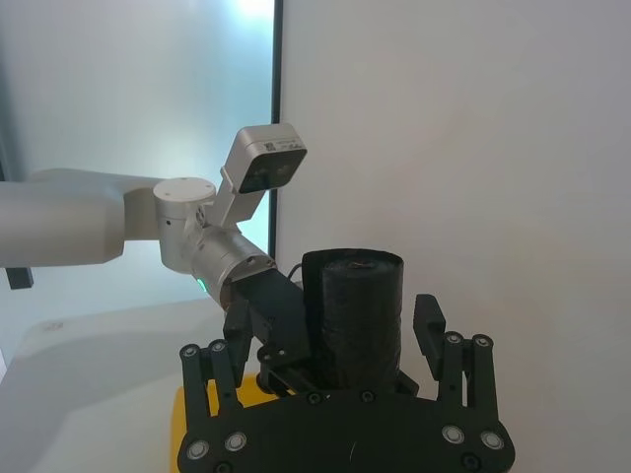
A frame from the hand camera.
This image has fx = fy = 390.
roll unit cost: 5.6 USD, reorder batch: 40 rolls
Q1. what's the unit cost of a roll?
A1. The unit cost is 5.6 USD per roll.

Q2. Please tell me the depth of the point located at column 353, row 314 as seen from the camera. Report lengths in centimeters. Round it. Tell me briefly.
A2. Approximately 20 cm.

Q3. I want to know how far the point at column 574, row 329 is from the camera. Report lengths in centimeters. Round it. Tell me briefly.
A3. About 27 cm from the camera.

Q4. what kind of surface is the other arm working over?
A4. a plain white tabletop

Q5. Looking at this photo, what's the depth of the point at column 612, row 168, in centimeters? Round it. Answer in a sentence.
A5. It's roughly 24 cm from the lens.

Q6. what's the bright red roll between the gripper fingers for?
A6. The roll between the fingers is black, not red, and its use isn't clear from the photo.

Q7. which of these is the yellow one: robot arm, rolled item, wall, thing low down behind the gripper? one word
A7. Thing

